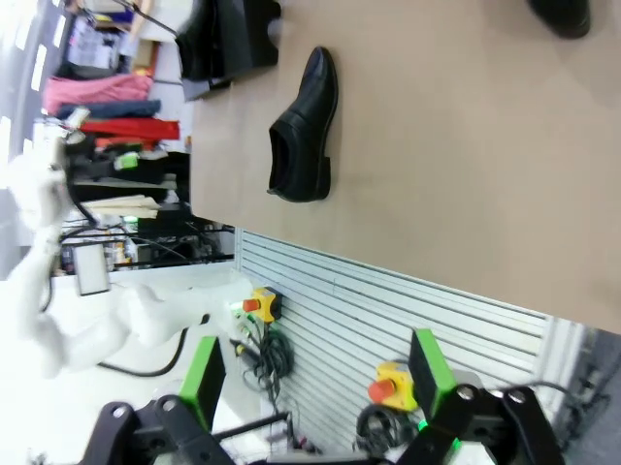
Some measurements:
how far away is the mid-table shoe located at [303, 127] from the camera in this shot
Tell me briefly.
Answer: About 52.6 centimeters from the camera.
Any idea how far the mid-table shoe located at [303, 127] is from the spot at pixel [395, 77]? Tell me briefly.
Answer: ~16.1 centimeters
The spot at pixel [395, 77] or the spot at pixel [539, 20]: which one is farther away from the camera? Tell me briefly.
Answer: Farther: the spot at pixel [395, 77]
Where along the depth axis is the spot at pixel [115, 274], counting from the camera? Tell me briefly.
Answer: It's roughly 123.6 centimeters from the lens.
Of the spot at pixel [502, 23] and the spot at pixel [142, 82], which lies nearer to the camera? Tell me briefly.
Answer: Looks like the spot at pixel [502, 23].
Is it the spot at pixel [349, 254] or the spot at pixel [422, 173] that's closer to the camera? Tell me briefly.
Answer: The closer one is the spot at pixel [422, 173].
What is the Euclidean distance between the spot at pixel [142, 82] and the spot at pixel [502, 23]? Tell me briefly.
Answer: My estimate is 215.8 centimeters.
